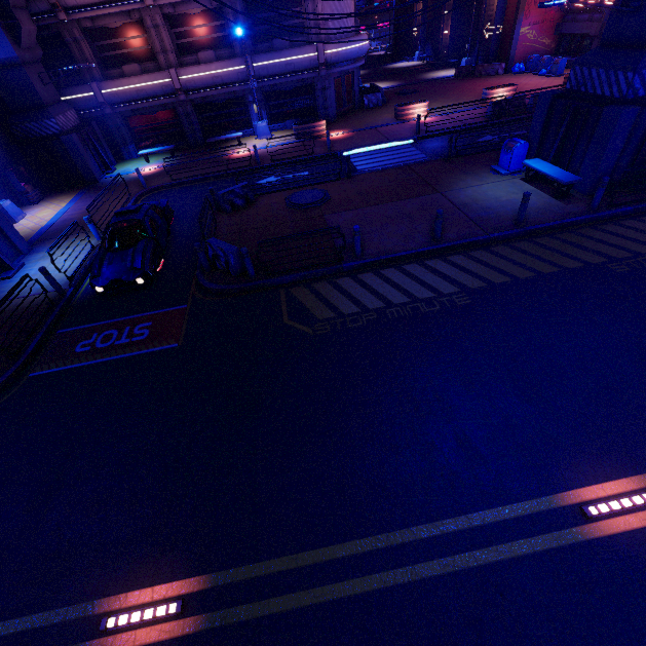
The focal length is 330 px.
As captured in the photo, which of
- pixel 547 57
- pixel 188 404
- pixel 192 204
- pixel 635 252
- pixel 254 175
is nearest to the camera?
pixel 188 404

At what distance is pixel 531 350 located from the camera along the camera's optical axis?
755cm

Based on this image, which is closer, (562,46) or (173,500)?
(173,500)

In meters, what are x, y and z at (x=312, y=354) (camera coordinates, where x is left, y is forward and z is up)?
(0.26, 8.31, -0.81)

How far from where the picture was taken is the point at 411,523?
5.34 meters

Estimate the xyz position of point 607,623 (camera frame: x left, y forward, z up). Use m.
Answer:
(-3.69, 4.24, -3.90)

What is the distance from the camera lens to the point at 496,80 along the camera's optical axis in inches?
1134

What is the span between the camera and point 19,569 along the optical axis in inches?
220

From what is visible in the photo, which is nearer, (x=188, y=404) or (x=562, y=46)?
(x=188, y=404)

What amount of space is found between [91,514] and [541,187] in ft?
56.3

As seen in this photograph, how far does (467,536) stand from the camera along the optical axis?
201 inches

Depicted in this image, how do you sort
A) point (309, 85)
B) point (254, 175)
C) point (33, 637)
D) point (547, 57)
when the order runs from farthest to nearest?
point (547, 57)
point (309, 85)
point (254, 175)
point (33, 637)

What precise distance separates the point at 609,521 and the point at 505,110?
23534 millimetres

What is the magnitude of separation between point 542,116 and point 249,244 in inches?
506

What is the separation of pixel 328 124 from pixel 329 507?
26405 millimetres

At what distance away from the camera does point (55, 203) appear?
19.2m

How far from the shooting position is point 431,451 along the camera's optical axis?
6.15 meters

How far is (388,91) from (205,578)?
37.7 meters

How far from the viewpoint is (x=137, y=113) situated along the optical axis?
23458mm

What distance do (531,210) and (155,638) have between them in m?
14.9

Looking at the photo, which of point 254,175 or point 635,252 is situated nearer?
point 635,252

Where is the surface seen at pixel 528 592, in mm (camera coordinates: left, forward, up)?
(-2862, 4554, -3750)

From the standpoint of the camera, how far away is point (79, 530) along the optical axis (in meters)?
5.92
